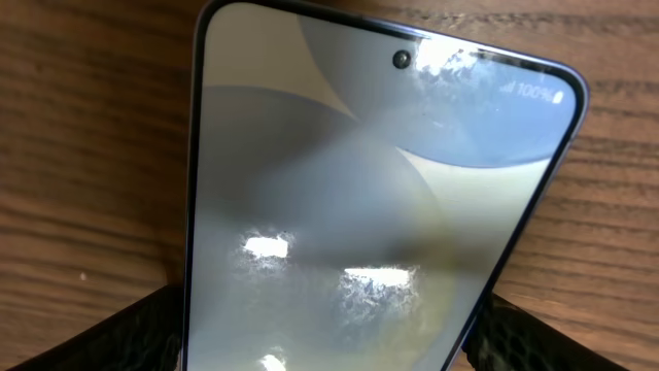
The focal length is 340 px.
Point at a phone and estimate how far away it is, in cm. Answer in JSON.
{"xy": [383, 133], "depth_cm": 6.6}
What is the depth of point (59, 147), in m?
0.080
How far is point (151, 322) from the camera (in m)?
0.079
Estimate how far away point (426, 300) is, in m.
0.084
